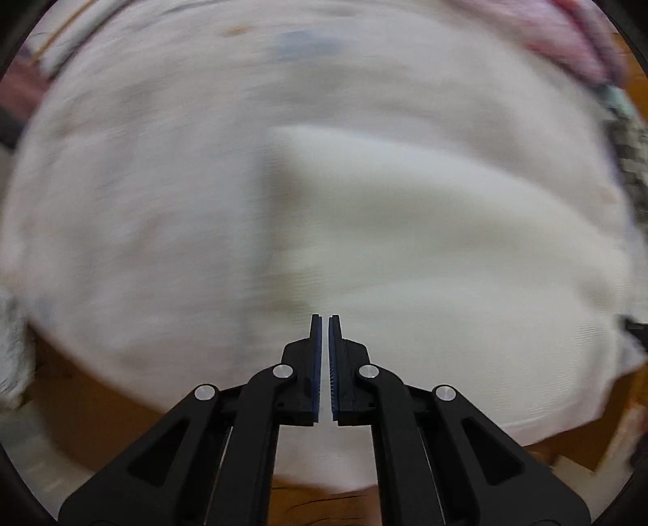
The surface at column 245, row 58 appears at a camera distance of 23cm.
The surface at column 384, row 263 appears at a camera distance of 18cm.
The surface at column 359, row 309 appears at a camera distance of 18cm.
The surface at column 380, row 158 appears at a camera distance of 21cm.
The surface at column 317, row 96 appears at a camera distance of 21cm.
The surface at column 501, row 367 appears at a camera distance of 18cm.
